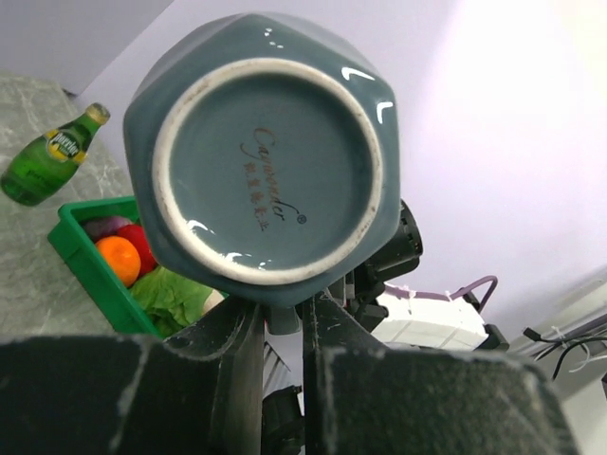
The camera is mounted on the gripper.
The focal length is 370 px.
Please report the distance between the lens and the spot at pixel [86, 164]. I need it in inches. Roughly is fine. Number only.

28

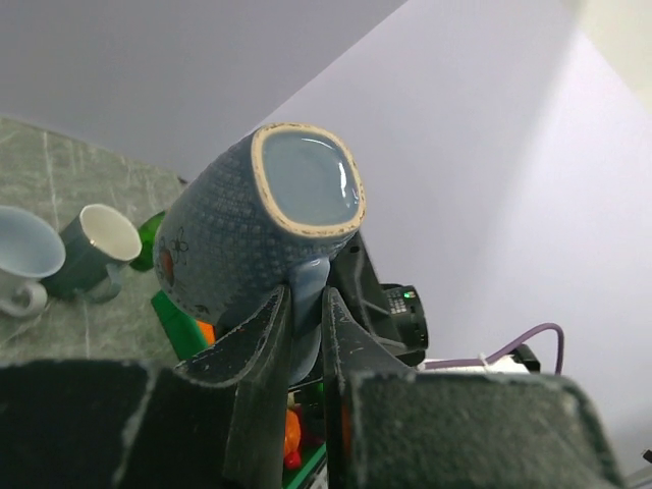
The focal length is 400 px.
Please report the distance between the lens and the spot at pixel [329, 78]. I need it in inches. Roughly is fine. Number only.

36

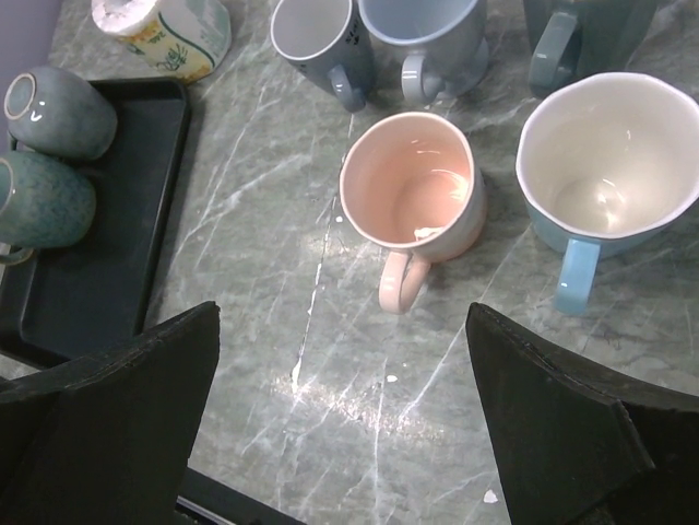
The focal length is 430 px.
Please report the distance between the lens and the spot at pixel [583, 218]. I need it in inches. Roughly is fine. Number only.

12

